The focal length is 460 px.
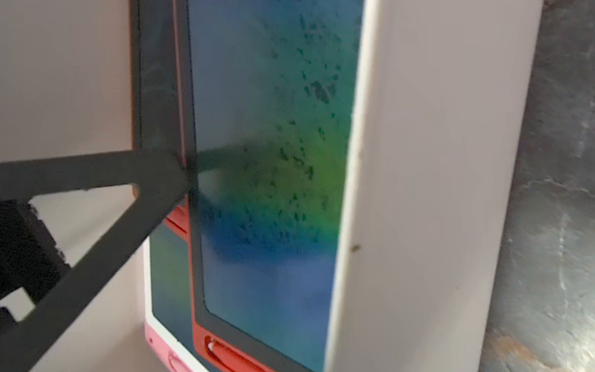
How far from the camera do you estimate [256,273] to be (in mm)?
204

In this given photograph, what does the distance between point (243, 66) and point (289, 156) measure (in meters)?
0.04

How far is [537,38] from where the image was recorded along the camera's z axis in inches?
4.60

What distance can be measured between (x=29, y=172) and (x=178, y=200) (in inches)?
2.12

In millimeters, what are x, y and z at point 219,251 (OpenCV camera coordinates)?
(-31, 27, 226)

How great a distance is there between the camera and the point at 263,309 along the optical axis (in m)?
0.20

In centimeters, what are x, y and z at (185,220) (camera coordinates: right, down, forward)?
(-4.8, 1.4, 24.6)

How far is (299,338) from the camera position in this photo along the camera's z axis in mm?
189

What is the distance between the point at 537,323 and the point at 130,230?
154mm

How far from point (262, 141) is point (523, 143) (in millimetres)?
97

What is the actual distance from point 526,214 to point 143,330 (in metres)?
0.25

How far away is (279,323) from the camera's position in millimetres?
197

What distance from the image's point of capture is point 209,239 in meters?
0.23

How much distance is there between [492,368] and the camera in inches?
5.72

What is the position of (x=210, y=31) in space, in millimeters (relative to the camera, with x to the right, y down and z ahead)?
(-32, -58, 200)

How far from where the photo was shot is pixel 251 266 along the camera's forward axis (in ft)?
0.68

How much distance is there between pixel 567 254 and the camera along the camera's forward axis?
0.389 feet
